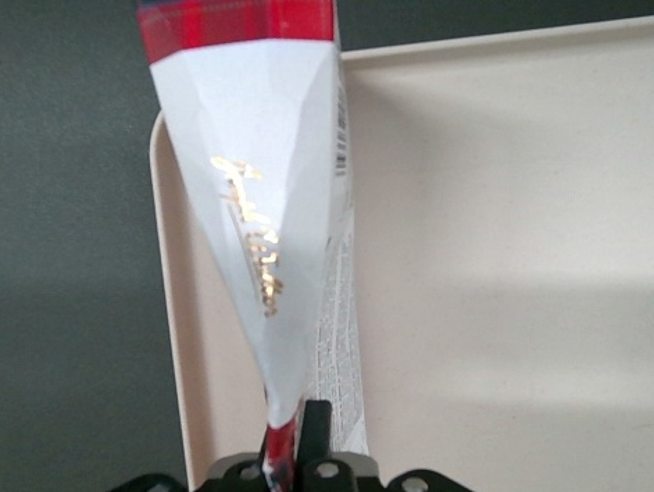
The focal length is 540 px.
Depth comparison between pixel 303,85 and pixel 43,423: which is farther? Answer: Pixel 43,423 is deeper.
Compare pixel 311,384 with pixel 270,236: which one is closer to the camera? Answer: Pixel 270,236, I think.
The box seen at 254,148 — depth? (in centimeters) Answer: Somewhere near 11.4cm.
